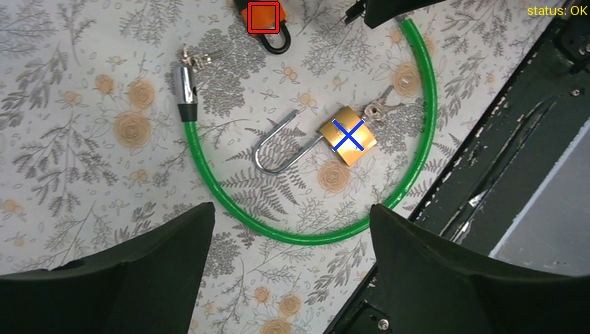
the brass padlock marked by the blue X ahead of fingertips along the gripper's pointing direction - 172 mm.
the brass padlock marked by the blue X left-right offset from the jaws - Right: 62 mm.
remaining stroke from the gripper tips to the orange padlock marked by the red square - 243 mm.
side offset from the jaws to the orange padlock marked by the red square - Left: 33 mm.
